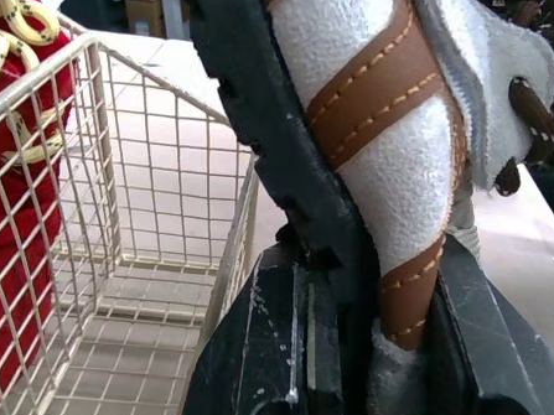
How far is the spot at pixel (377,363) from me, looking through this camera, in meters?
Roughly 0.067 m.
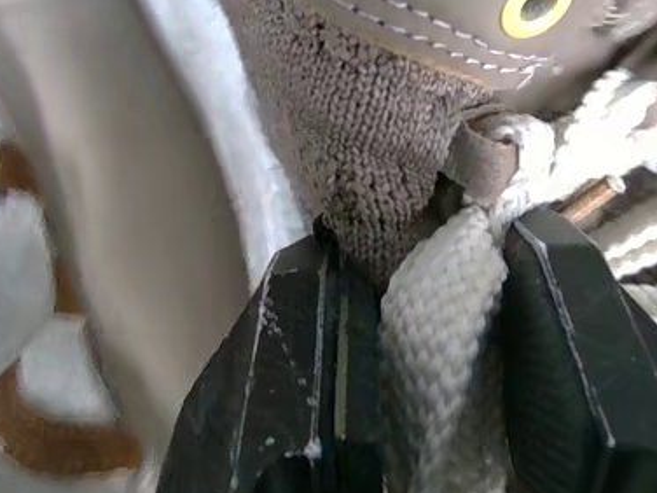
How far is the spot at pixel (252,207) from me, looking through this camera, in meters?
Roughly 0.107 m.
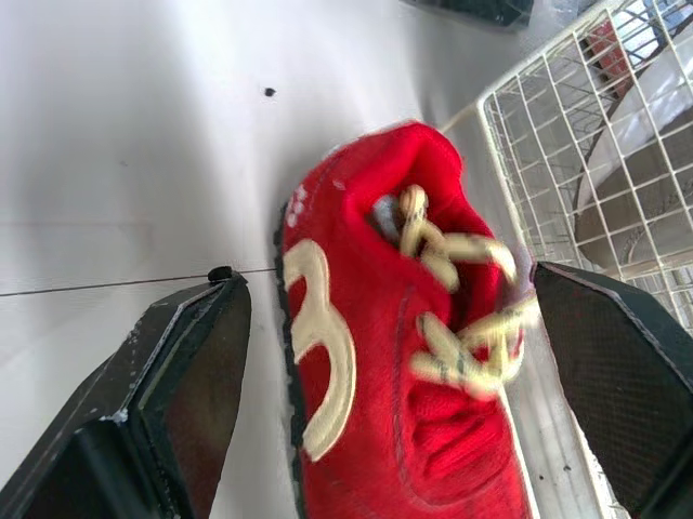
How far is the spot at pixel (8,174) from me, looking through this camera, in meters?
Roughly 0.123 m.
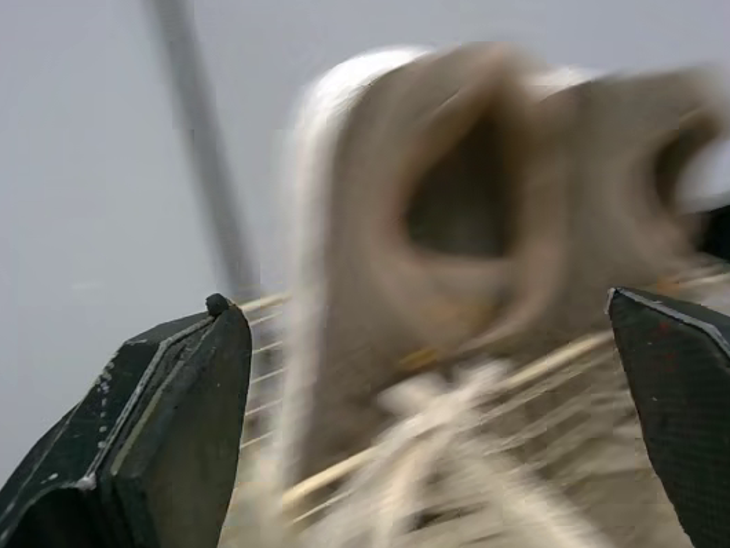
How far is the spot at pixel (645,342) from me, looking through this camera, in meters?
Roughly 0.089 m.
